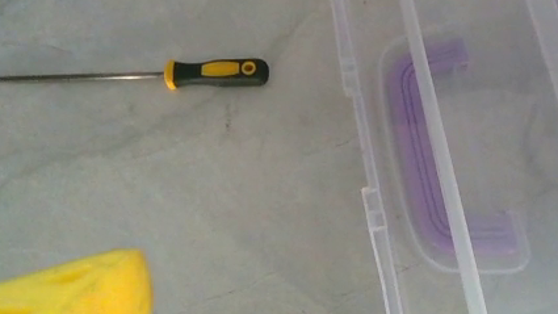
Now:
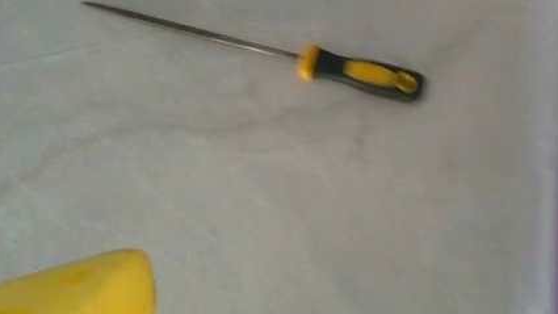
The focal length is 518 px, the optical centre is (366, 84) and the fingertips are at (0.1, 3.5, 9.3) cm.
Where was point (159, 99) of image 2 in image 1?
[56, 137]
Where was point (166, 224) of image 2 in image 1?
[82, 232]
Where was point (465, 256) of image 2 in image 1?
[333, 188]
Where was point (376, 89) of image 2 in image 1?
[228, 80]
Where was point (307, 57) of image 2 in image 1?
[167, 70]
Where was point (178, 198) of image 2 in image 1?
[88, 209]
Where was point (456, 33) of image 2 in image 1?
[285, 25]
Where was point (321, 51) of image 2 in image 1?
[176, 63]
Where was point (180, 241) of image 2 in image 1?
[97, 242]
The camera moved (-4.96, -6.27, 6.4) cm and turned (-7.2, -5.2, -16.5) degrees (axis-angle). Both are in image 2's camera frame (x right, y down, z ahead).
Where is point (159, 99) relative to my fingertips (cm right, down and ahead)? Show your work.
In image 1: (56, 137)
Lens distortion: small
Corrected for the turn = (56, 137) rotated by (7.2, 5.2, 16.5) degrees = (122, -8)
Disparity in y = -8 - 99 = -107 px
Pixels from centre = -8 - 84 = -92 px
Depth = (focal length * move down - pixels from centre * move ahead) / disparity = (518 * (-6.27) - (-92) * 6.4) / (-107) = (-3247.86 - (-588.8)) / (-107) = -2659.06 / (-107) = 24.9 cm
Right of the camera = (x - centre x) * depth / focal length = (159 - 366) * 24.9 / 518 = -10.0 cm
Down from the camera = (y - centre y) * depth / focal length = (99 - 84) * 24.9 / 518 = 0.7 cm
From the fingertips = (right, down, depth) - fingertips = (-10.0, 0.7, 24.9) - (0.1, 3.5, 9.3) = (-10.1, -2.8, 15.6) cm
Would the fingertips close on that exact spot? no
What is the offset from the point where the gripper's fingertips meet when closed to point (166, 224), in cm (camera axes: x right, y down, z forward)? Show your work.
In image 1: (82, 232)
Lens distortion: small
Corrected for the turn = (82, 232) rotated by (7.2, 5.2, 16.5) degrees = (125, 85)
Disparity in y = 85 - 224 = -139 px
Pixels from centre = 85 - 84 = 1 px
Depth = (focal length * move down - pixels from centre * move ahead) / disparity = (518 * (-6.27) - 1 * 6.4) / (-139) = (-3247.86 - 6.4) / (-139) = -3254.26 / (-139) = 23.4 cm
Right of the camera = (x - centre x) * depth / focal length = (166 - 366) * 23.4 / 518 = -9.0 cm
Down from the camera = (y - centre y) * depth / focal length = (224 - 84) * 23.4 / 518 = 6.3 cm
From the fingertips = (right, down, depth) - fingertips = (-9.0, 6.3, 23.4) - (0.1, 3.5, 9.3) = (-9.1, 2.8, 14.1) cm
Would the fingertips close on that exact spot? no
